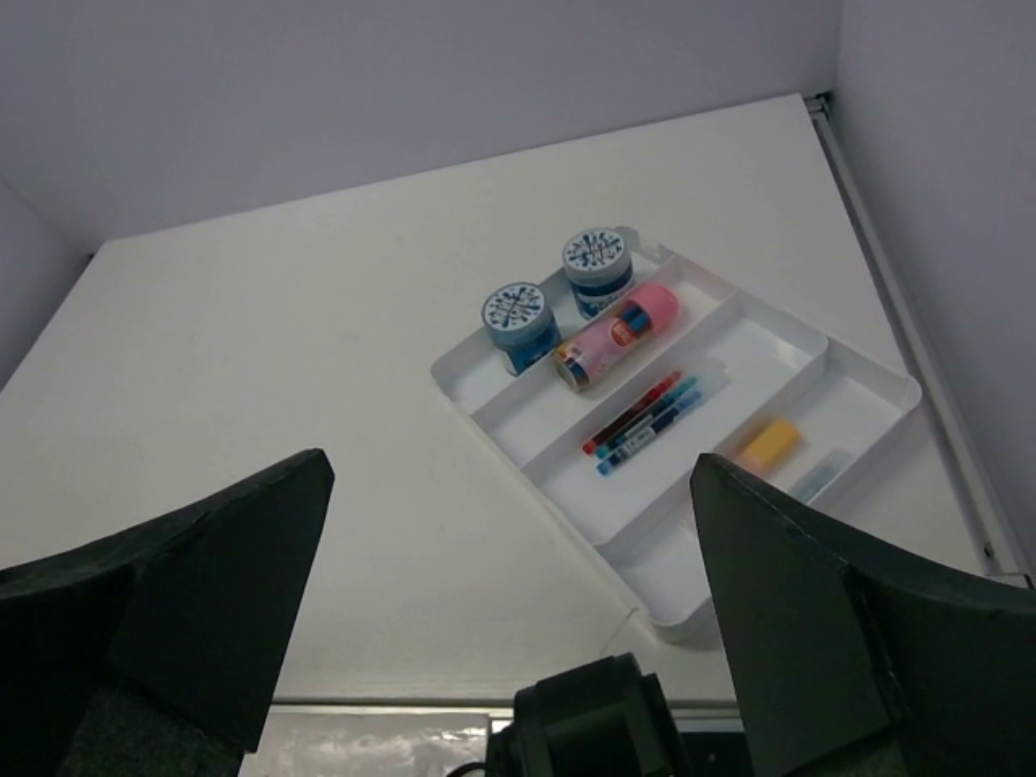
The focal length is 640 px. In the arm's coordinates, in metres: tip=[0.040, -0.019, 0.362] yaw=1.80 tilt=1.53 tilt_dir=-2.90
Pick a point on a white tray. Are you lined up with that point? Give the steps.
White tray: pixel (632, 518)
Going straight down, the gripper lands at: (675, 726)
Offset right in the picture ~ -0.012 m
Offset up in the picture ~ 0.141 m
Picture right, in the arm's axes = (cos(yaw), sin(yaw)) = (cos(1.80), sin(1.80)) = (-0.227, 0.974)
Picture up, in the arm's axes = (-sin(yaw), cos(yaw)) = (-0.974, -0.227)
Move = offset right * picture right + offset up * picture up = -0.012 * (-0.227, 0.974) + 0.141 * (-0.974, -0.227) = (-0.135, -0.044) m
Target = tip + move = (0.040, -0.019) + (-0.135, -0.044) = (-0.095, -0.063) m
Length of the move = sqrt((-0.135)**2 + (-0.044)**2) = 0.142 m
Lined up (within 0.02 m)? 0.142 >= 0.02, so no
